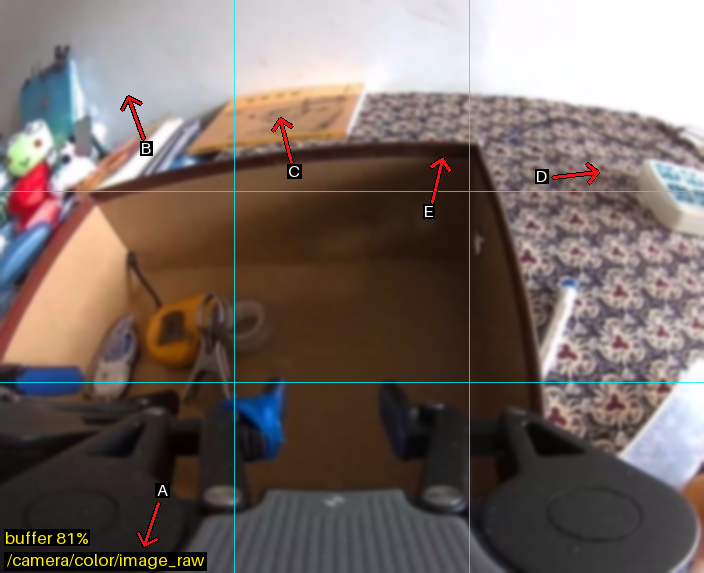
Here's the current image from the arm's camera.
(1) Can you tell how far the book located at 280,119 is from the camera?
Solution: 0.534 m
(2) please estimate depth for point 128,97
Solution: 0.640 m
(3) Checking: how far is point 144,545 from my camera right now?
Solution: 0.038 m
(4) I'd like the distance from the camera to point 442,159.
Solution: 0.238 m
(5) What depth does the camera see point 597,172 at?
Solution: 0.375 m
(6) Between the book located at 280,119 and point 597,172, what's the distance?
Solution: 0.458 m
